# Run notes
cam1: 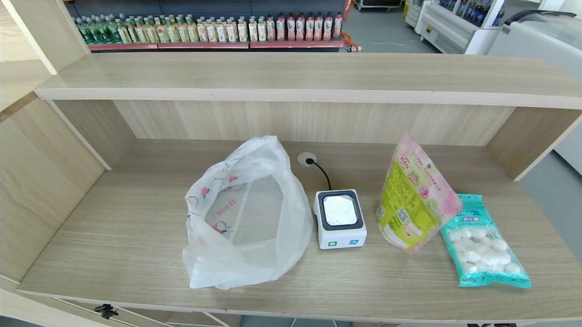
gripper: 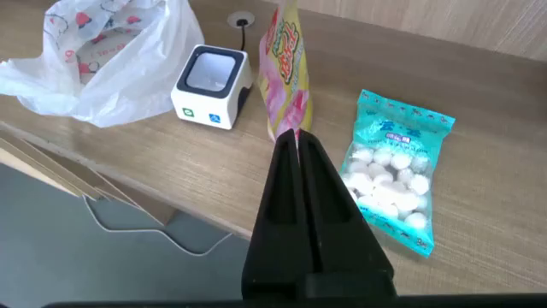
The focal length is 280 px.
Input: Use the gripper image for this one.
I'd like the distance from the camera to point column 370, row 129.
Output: 0.413 meters
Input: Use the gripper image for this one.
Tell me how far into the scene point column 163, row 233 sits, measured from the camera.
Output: 1.072 meters
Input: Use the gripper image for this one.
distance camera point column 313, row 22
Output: 0.577 meters
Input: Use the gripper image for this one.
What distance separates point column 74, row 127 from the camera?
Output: 0.451 meters
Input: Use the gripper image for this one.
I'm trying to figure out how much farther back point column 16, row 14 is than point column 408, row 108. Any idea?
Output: 0.171 meters
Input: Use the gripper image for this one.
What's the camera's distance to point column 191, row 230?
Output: 1.085 meters
